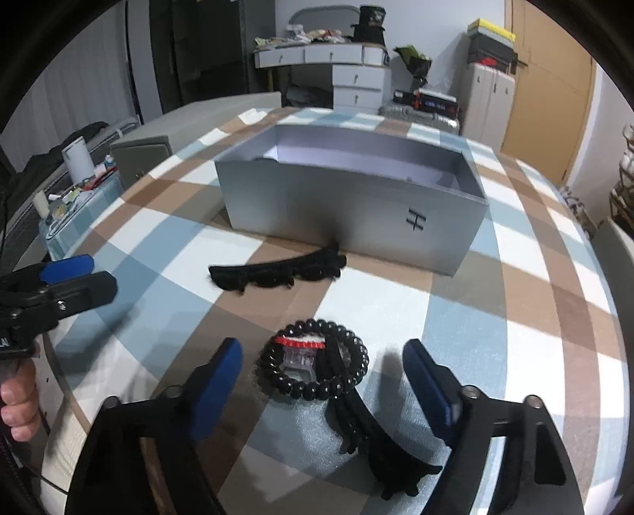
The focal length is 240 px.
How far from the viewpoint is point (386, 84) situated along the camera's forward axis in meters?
1.244

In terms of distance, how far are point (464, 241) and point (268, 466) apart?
16.8 centimetres

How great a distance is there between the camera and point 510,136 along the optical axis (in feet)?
4.282

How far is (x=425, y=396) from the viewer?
80 millimetres

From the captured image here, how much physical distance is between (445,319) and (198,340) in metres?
0.152

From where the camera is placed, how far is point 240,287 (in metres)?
0.148

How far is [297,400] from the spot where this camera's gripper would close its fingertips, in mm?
35

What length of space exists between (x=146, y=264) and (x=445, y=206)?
0.755ft

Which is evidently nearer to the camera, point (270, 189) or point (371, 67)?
point (270, 189)

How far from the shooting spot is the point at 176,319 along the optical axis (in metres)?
0.138

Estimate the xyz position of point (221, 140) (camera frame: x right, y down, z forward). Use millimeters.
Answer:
(-187, -246, 369)

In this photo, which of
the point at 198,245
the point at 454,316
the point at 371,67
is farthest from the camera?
the point at 371,67

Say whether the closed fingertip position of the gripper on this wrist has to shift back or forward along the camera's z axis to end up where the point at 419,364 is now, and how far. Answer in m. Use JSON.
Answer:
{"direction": "back", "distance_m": 0.039}

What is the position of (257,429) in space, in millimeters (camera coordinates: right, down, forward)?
(-32, 75, 99)

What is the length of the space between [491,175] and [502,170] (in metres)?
0.065

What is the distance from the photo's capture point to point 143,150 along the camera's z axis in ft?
1.209

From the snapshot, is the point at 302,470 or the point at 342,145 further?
the point at 342,145

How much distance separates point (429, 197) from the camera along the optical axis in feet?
0.406

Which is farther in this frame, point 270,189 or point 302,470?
point 270,189

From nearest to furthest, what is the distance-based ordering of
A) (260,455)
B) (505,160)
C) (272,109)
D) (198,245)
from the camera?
(260,455) < (198,245) < (505,160) < (272,109)

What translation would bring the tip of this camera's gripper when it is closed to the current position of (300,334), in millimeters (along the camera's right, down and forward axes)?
(-14, -4, 0)

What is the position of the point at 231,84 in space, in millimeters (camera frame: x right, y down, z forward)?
(-744, -1530, 1410)

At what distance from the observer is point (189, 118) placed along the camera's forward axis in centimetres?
39.0

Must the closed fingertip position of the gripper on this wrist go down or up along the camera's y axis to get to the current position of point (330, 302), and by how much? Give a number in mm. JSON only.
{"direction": "up", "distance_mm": 20}

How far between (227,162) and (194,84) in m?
2.458

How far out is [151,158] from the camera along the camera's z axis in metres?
0.371

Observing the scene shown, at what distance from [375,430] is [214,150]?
41.8cm
